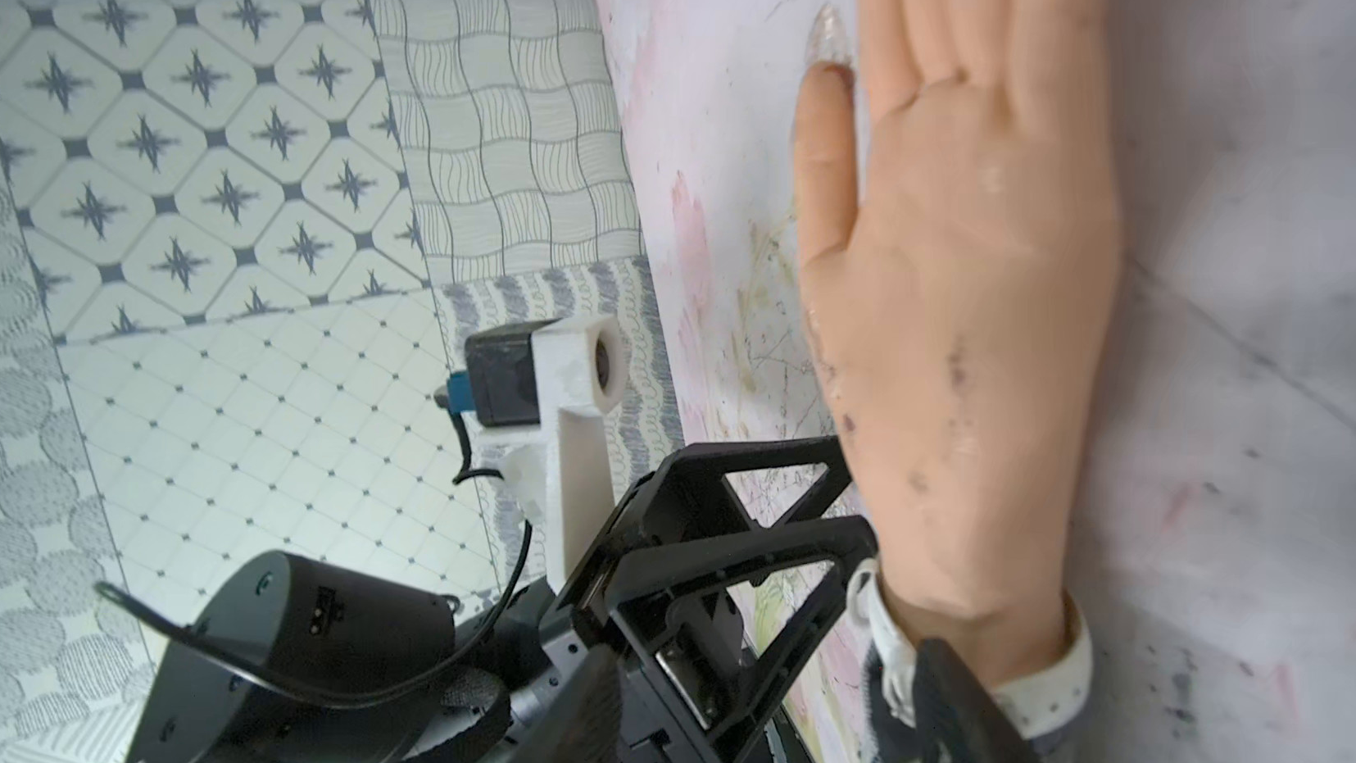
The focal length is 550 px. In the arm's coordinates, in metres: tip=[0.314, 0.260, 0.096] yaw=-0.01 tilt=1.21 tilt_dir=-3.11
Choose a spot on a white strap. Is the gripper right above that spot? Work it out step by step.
White strap: at (1043, 700)
Spot straight below the gripper: (1011, 582)
Gap right in the picture ≈ 0.010 m
Gap up in the picture ≈ -0.025 m
Picture right, in the arm's axes = (cos(yaw), sin(yaw)) = (cos(-0.01), sin(-0.01)) = (1.000, -0.010)
Picture up, in the arm's axes = (-sin(yaw), cos(yaw)) = (0.010, 1.000)
Move = gap right × picture right + gap up × picture up = 0.010 × (1.000, -0.010) + (-0.025) × (0.010, 1.000) = (0.010, -0.025) m
Goal = tip + move = (0.314, 0.260) + (0.010, -0.025) = (0.324, 0.235) m
Distance to move = √(0.010² + (-0.025)²) = 0.027 m
Lined up (within 0.02 m)? 0.027 ≥ 0.02, so no
